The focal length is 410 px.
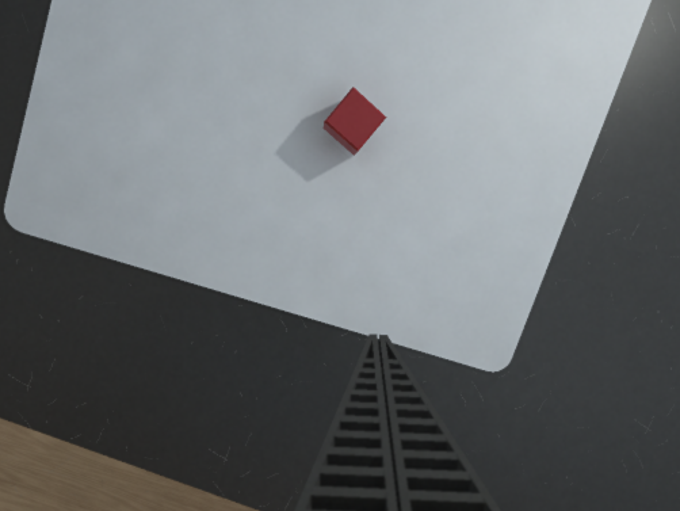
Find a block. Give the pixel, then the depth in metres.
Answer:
(354, 121), 0.264 metres

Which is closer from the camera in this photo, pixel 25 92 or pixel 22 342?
pixel 25 92

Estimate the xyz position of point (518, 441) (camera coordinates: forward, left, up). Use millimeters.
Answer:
(338, -147, -153)

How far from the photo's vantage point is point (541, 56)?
0.293 metres

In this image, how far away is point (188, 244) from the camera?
0.974 feet

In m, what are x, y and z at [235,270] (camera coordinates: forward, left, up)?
(0.302, 0.077, -0.011)

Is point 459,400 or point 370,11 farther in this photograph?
point 459,400

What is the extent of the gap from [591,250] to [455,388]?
15.1 cm

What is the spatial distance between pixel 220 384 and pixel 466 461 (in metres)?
0.270

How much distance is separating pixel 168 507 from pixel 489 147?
1.931 ft

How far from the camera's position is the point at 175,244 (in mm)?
296

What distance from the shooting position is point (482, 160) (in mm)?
301

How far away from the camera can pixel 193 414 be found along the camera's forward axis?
31.8cm

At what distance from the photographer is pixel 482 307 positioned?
0.317m

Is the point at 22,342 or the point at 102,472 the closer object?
the point at 22,342

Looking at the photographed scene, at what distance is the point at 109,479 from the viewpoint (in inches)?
21.62

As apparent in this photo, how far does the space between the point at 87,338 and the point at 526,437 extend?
353 millimetres

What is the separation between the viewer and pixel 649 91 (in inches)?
11.97
